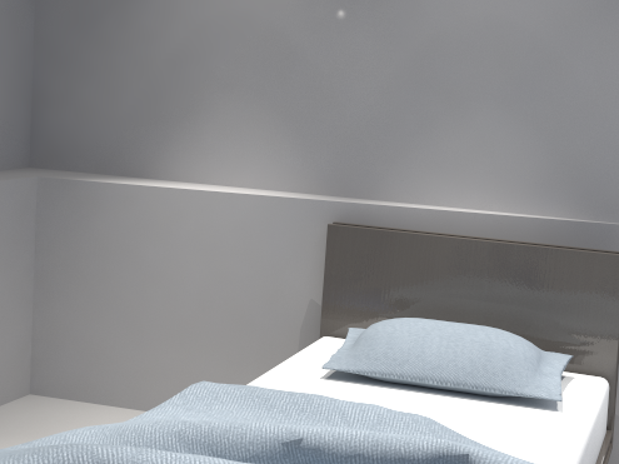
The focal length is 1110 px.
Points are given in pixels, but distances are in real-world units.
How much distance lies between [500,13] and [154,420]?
2.10 meters

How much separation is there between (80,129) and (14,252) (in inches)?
24.8

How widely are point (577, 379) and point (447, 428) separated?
900 millimetres

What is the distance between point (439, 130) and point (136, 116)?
1.27 metres

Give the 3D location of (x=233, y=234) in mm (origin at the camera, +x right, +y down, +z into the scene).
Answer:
(-293, 9, 4256)

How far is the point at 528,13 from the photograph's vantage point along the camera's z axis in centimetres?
396

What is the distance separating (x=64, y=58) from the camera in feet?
15.2

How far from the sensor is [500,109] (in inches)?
159

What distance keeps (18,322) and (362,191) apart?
1.47 meters

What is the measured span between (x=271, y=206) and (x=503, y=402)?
4.04 ft

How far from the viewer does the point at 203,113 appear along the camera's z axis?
4438 mm

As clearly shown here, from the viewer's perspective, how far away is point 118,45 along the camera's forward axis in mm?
4534

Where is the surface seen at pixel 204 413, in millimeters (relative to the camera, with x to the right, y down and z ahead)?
(-280, 478, 2967)

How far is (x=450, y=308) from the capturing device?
3953 millimetres

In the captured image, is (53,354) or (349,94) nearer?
(349,94)

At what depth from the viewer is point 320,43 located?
13.9 feet

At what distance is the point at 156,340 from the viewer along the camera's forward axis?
14.4 ft

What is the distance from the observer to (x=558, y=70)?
13.0 ft

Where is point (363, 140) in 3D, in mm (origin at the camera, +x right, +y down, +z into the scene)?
(203, -348, 4227)

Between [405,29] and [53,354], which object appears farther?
[53,354]

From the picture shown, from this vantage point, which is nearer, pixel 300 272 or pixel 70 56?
pixel 300 272
